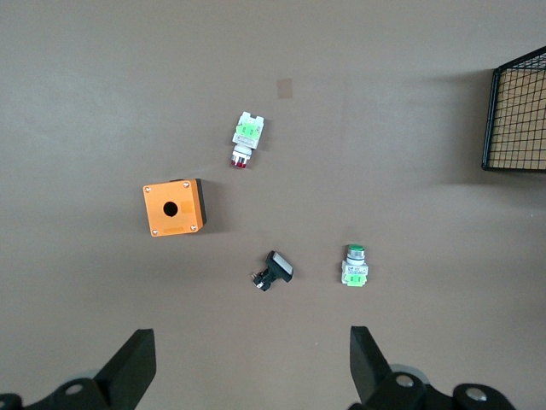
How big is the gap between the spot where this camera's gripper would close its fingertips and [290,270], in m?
0.380

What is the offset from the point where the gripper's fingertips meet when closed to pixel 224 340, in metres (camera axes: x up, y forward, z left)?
(-0.171, 0.420, 0.080)

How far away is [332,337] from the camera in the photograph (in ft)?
1.906

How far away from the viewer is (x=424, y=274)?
0.560m

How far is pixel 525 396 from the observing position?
592mm

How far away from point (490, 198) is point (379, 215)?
184mm

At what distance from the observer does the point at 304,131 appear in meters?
0.527

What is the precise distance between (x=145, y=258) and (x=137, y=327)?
0.129 meters

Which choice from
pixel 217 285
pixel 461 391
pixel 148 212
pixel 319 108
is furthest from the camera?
pixel 217 285

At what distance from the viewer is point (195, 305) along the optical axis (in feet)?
1.885

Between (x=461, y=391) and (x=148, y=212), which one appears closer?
(x=461, y=391)

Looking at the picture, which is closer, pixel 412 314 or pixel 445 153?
pixel 445 153

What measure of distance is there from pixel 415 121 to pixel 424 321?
0.341 meters

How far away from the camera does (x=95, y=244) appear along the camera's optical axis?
56.0cm

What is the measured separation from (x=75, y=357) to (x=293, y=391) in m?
0.399

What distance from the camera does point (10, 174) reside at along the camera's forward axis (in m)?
0.543

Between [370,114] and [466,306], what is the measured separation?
0.369 metres

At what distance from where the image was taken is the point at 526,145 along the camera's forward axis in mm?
514

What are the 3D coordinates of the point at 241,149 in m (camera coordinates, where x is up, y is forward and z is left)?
(0.091, 0.508, 0.052)

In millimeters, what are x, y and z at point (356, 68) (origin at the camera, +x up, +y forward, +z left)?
(217, 511, -125)

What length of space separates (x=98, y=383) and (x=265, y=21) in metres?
0.524

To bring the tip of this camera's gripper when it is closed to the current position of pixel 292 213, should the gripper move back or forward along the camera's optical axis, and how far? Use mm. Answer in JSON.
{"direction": "forward", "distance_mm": 383}

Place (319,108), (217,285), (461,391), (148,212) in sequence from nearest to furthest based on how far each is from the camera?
1. (461,391)
2. (148,212)
3. (319,108)
4. (217,285)

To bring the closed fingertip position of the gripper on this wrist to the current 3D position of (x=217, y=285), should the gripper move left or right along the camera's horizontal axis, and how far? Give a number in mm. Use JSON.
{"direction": "left", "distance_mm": 89}

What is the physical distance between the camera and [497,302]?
0.566 metres

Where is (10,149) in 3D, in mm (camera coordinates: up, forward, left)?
(98, 537, 434)

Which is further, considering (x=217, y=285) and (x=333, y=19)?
(x=217, y=285)
